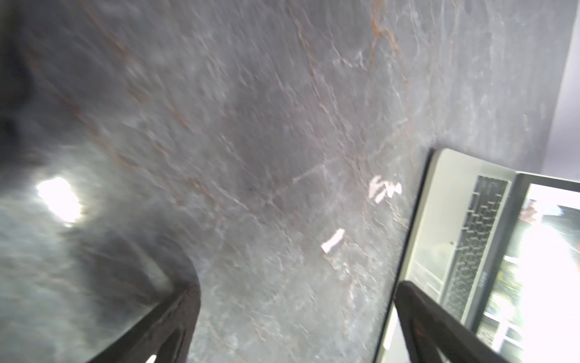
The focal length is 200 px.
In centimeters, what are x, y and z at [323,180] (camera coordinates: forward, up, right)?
(12.3, -0.1, 1.9)

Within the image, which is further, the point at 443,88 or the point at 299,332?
the point at 443,88

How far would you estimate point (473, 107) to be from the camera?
19.2 centimetres

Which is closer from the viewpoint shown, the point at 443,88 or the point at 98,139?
the point at 98,139

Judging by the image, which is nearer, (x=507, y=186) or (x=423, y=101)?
(x=423, y=101)

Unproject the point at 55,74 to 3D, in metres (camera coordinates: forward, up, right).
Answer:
(0.062, 0.030, -0.072)

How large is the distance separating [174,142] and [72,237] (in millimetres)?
46

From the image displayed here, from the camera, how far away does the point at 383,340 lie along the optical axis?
7.67 inches

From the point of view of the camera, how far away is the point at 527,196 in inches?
10.63

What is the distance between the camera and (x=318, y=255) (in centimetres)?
13.4

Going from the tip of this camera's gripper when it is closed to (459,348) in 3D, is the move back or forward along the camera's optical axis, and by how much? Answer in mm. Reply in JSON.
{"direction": "back", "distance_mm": 40}

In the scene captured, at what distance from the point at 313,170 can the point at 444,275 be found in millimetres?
223

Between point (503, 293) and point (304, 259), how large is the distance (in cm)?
34.3

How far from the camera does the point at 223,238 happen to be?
10.0 centimetres

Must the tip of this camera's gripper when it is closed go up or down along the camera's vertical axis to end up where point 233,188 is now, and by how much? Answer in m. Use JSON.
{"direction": "up", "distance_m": 0.046}

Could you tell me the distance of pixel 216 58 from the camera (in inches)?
3.22

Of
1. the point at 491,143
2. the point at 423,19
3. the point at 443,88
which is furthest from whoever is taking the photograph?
the point at 491,143

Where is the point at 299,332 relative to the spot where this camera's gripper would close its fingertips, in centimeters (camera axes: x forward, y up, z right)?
(4.6, -4.9, 0.5)

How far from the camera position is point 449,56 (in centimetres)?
15.8

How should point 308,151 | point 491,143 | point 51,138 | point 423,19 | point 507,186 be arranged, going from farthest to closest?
point 507,186 > point 491,143 > point 423,19 > point 308,151 > point 51,138

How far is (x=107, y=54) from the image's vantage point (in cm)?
6.7

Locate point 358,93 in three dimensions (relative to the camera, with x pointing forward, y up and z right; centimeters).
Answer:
(12.1, 4.7, 3.9)

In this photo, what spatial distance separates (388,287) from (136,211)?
0.655ft

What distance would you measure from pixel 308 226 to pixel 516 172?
33.2 centimetres

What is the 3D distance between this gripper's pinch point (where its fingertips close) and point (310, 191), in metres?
0.051

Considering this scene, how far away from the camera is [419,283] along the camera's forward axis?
0.203 metres

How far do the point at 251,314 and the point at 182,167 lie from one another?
3.45 inches
